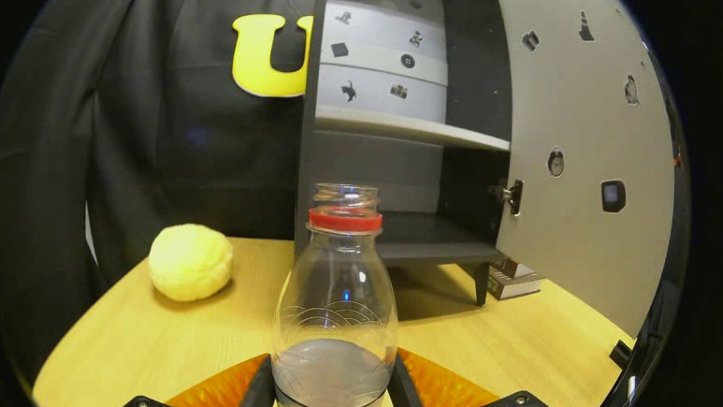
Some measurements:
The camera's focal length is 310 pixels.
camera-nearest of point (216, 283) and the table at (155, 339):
The table at (155, 339)
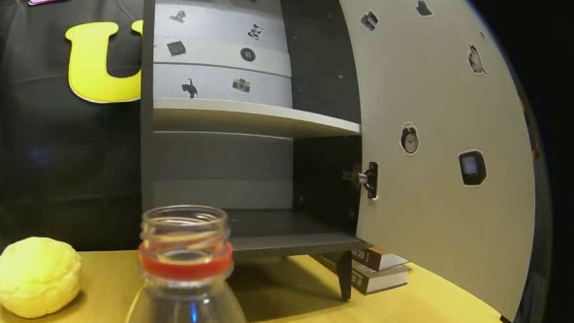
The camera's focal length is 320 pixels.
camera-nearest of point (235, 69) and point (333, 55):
Point (333, 55)
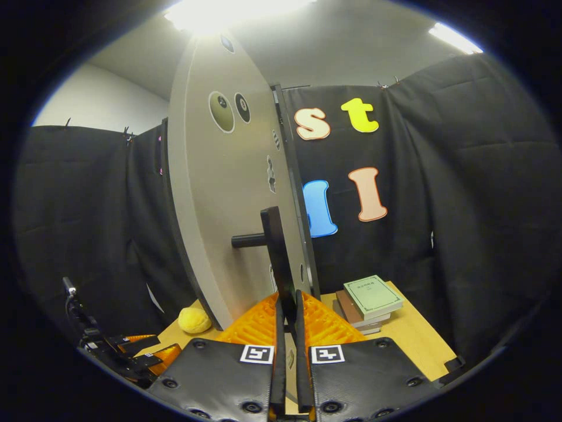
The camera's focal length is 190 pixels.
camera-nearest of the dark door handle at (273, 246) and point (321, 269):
The dark door handle at (273, 246)
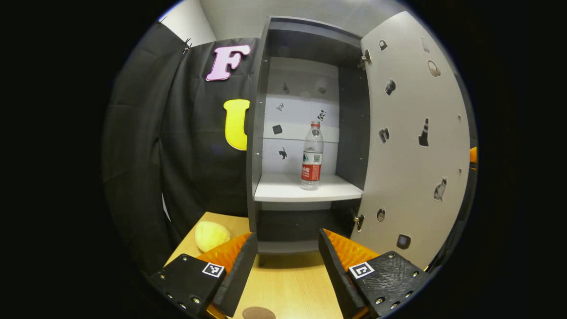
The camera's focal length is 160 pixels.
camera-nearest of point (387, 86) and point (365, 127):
Point (387, 86)
